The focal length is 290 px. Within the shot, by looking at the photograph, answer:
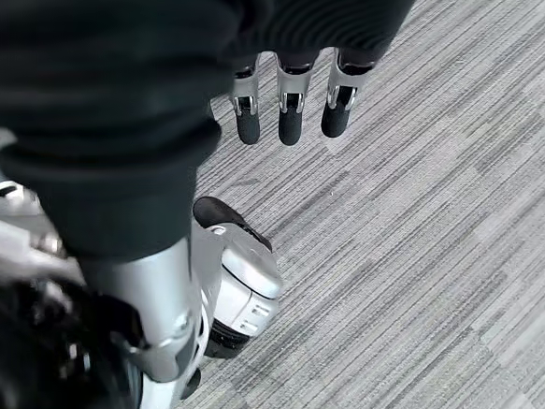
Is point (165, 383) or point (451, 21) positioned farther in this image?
point (451, 21)

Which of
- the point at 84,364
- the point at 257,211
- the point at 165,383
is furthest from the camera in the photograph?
the point at 257,211

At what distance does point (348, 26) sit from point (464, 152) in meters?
0.72

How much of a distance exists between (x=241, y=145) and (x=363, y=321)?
42.0cm

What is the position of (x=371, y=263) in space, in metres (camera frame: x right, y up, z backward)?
(0.200, -0.119, -0.605)

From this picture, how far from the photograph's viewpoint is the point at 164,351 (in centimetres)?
11.8

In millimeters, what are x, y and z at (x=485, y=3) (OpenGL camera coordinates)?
(496, 468, -713)

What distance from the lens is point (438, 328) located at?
604 mm

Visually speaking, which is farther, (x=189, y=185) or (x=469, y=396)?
(x=469, y=396)

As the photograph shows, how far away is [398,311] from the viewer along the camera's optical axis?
598 mm

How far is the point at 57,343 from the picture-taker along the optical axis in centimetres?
10.3

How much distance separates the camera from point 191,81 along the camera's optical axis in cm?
4.9

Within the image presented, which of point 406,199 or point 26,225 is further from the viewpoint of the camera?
point 406,199

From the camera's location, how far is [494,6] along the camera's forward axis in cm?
71.6

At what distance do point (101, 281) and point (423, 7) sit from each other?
0.86 meters

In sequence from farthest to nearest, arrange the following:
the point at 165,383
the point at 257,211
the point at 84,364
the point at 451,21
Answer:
the point at 451,21, the point at 257,211, the point at 165,383, the point at 84,364

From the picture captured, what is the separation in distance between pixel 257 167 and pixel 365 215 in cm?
24.4

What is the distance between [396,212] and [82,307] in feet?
2.01

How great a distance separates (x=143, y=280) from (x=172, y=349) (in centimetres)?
6.7

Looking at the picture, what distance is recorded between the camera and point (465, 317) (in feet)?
2.01

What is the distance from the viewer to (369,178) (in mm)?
627

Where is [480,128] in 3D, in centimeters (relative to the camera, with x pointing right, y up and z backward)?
(45.9, 16.7, -67.7)

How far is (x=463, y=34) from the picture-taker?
2.282 ft
